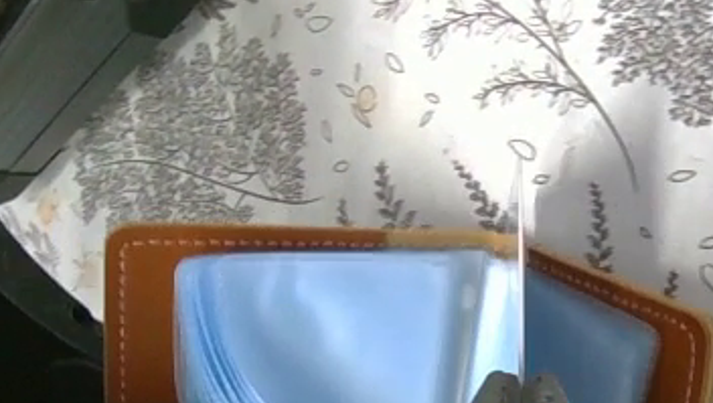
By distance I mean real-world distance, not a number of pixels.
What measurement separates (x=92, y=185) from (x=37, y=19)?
10.1 cm

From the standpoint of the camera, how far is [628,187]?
0.18m

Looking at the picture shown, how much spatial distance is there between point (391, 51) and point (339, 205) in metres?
0.05

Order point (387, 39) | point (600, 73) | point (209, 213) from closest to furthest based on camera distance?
point (600, 73), point (387, 39), point (209, 213)

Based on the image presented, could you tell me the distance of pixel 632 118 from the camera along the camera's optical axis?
0.18 meters

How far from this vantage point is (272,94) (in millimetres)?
287

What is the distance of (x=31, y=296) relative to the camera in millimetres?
206

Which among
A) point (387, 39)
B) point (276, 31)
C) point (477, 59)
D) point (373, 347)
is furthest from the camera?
point (276, 31)

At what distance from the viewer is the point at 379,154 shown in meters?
0.25

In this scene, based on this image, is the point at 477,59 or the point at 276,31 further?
the point at 276,31

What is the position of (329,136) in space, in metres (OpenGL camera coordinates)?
(-0.007, 0.019, -0.265)

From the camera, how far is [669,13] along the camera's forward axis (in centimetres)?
17.9

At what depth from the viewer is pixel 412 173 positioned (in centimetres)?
23.8

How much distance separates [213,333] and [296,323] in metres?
0.02

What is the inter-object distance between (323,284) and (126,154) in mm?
208

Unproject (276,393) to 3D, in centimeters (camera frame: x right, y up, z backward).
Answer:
(-1.5, -3.7, -17.1)

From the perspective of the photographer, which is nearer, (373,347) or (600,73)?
(373,347)

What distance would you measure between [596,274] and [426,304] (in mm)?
33

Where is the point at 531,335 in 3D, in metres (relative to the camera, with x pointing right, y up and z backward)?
(0.031, -0.024, -0.154)

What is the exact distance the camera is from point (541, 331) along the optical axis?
154 mm

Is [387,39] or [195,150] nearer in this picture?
[387,39]

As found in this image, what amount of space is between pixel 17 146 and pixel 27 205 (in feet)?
0.22

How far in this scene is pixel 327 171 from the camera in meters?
0.27
